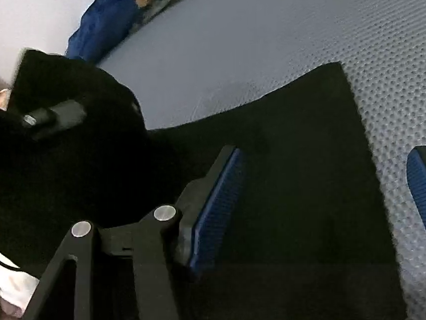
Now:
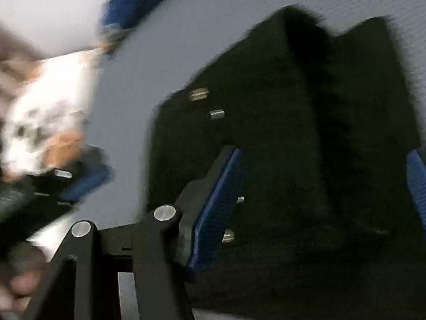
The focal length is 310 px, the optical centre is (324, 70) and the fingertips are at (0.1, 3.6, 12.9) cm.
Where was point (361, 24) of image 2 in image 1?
[318, 69]
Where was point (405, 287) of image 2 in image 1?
[377, 295]
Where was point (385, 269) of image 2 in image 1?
[360, 277]
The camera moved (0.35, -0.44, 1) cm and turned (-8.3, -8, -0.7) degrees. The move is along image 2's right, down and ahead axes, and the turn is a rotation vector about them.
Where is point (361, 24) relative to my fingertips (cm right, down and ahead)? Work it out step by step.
Same point in image 1: (318, 69)
Lens distortion: small
With the camera's turn undone = (318, 69) rotated by (8.3, 8, 0.7) degrees = (362, 24)
Shift in x = 362 − 361 = 1 px, too small to triangulate
Depth by eye ≈ 23.3 cm
Right of the camera = (x − centre x) × depth ÷ focal length = (361 − 324) × 23.3 ÷ 310 = 2.8 cm
Down from the camera = (y − centre y) × depth ÷ focal length = (24 − 70) × 23.3 ÷ 310 = -3.5 cm
Offset = (right, down, depth) − fingertips = (2.8, -3.5, 23.3) − (0.1, 3.6, 12.9) = (2.7, -7.1, 10.4) cm
Between the fingers? no
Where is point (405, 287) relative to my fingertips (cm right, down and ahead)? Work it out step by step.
Same point in image 1: (377, 295)
Lens distortion: too large to triangulate
Depth by eye ≈ 13.5 cm
Right of the camera ≈ 4.4 cm
Down from the camera ≈ 11.8 cm
Offset = (right, down, depth) − fingertips = (4.4, 11.8, 13.5) − (0.1, 3.6, 12.9) = (4.3, 8.2, 0.6) cm
Between the fingers? no
